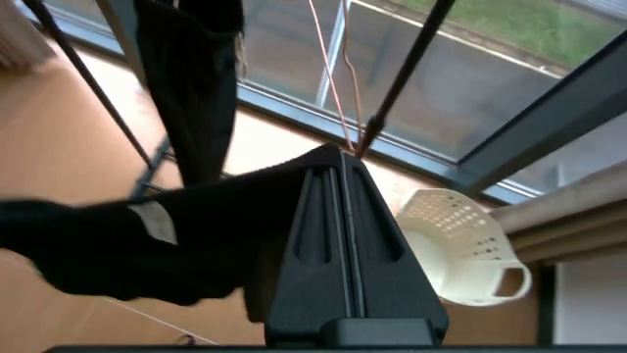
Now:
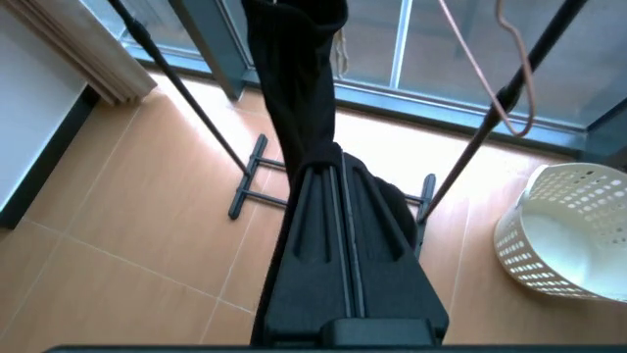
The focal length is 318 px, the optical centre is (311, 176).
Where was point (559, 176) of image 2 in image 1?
[430, 198]
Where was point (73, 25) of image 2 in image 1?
out of view
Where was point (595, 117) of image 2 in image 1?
[464, 153]
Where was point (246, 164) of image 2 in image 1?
[150, 155]
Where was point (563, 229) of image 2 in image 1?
[432, 244]
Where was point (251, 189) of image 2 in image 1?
[153, 182]
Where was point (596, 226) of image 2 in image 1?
[454, 243]
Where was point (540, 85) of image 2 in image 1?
[426, 121]
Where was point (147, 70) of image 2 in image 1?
[45, 36]
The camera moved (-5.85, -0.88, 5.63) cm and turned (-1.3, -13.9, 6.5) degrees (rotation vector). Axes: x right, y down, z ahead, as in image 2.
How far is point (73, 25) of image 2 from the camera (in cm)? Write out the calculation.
Match in image 1: out of view, so can't triangulate
Depth by eye ≈ 123.6 cm
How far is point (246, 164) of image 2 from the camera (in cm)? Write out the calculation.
Match in image 1: (150, 155)
Lens distortion: small
Corrected for the turn = (150, 155) rotated by (1.3, 13.9, -6.5) degrees = (236, 163)
Shift in x = 236 − 246 = -10 px
Pixels from centre = 236 − 311 = -75 px
Depth = (focal length × move right − pixels from centre × move ahead) / shift = (318 × (-5.85) − (-75) × 5.63) / (-10) = (-1860.3 − (-422.25)) / (-10) = -1438.05 / (-10) = 143.8 cm
